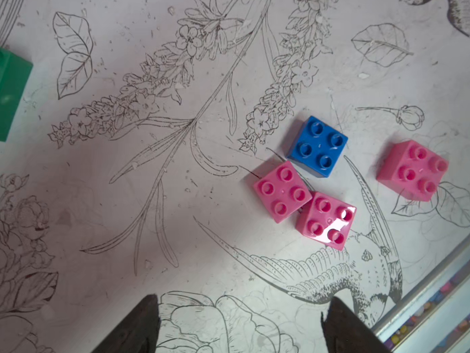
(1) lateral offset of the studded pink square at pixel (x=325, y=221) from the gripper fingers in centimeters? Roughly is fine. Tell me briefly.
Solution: That's 6 centimetres to the right.
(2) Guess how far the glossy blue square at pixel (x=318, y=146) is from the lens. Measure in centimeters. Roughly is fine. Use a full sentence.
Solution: The glossy blue square at pixel (x=318, y=146) sits about 17 centimetres away.
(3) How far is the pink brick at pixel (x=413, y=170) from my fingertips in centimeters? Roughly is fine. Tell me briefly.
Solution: 15 centimetres in a straight line.
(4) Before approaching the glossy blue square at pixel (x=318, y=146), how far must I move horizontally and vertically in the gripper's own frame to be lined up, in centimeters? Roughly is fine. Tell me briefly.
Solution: It's 5 centimetres to the right and 3 centimetres up.
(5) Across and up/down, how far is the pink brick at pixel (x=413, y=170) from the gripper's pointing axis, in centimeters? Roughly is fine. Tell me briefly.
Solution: It's 12 centimetres to the right and 2 centimetres up.
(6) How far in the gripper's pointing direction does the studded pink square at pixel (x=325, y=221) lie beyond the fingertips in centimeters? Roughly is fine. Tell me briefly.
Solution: 8 centimetres along the approach axis.
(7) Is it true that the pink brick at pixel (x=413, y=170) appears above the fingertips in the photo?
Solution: Yes.
